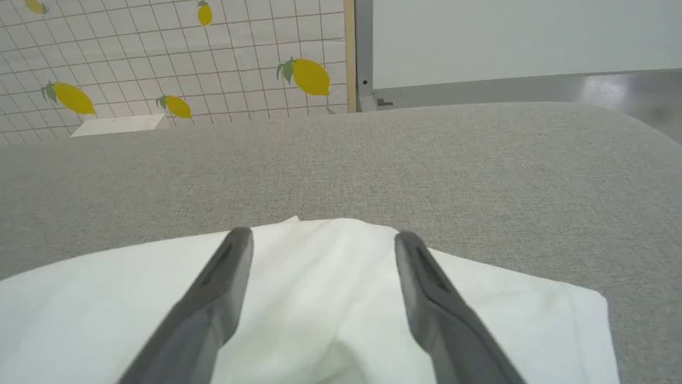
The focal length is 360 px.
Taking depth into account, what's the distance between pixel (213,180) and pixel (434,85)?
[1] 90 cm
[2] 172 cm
1
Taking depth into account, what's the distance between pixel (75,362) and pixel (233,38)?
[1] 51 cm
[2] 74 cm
2
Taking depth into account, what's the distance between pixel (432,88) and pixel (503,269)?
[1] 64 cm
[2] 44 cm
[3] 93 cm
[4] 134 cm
3
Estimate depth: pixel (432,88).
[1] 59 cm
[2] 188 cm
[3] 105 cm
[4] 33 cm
3
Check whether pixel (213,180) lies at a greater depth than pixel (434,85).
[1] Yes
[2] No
2
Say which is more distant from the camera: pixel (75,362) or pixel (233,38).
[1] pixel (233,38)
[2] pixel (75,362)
1
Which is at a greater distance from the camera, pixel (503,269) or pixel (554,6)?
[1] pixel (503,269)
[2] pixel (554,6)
2
